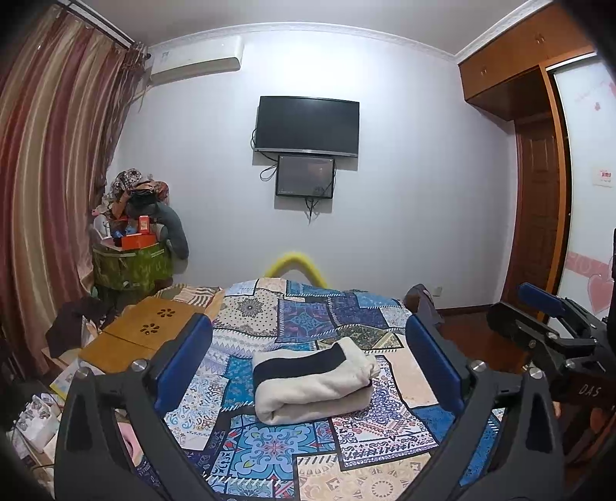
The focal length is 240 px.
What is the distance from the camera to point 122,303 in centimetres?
136.2

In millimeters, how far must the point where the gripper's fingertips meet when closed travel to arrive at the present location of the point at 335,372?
314

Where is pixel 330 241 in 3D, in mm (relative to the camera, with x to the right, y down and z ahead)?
(169, -57, 1780)

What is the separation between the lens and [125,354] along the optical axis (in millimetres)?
514

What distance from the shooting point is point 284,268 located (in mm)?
1779

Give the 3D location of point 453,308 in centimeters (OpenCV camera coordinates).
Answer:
(142.6, 58.4, 195.6)

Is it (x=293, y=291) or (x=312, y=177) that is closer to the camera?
(x=293, y=291)

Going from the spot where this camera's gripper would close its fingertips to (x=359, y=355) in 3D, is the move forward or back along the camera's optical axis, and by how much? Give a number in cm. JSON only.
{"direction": "forward", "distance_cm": 27.7}

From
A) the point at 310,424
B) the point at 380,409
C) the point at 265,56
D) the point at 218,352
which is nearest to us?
the point at 310,424

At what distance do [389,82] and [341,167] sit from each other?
35.53 inches

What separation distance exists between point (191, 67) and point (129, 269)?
1673 mm

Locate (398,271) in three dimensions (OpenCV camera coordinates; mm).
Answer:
(741, 186, 1852)

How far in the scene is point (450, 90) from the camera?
1.53 metres

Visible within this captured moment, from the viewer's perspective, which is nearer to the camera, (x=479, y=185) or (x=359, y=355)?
(x=359, y=355)

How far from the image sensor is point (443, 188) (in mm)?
1724

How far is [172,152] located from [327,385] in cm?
197.4

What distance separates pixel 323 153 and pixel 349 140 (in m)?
0.22

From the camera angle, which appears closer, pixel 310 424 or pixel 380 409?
pixel 310 424

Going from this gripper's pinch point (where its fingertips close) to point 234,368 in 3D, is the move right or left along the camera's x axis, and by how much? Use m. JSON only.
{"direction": "left", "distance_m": 0.210}

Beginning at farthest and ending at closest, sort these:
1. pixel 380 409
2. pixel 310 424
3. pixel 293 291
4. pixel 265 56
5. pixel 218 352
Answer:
pixel 265 56, pixel 293 291, pixel 218 352, pixel 380 409, pixel 310 424

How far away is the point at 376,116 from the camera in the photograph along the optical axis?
1.60 metres

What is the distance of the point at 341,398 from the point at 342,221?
1491 mm

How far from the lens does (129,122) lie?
1.50 meters

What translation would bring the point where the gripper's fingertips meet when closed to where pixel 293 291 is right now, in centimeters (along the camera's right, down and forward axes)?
(-6.7, 15.4, 89.8)

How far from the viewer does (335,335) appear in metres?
0.71

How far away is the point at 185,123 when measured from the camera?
155.3 centimetres

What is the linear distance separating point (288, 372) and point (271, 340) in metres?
0.34
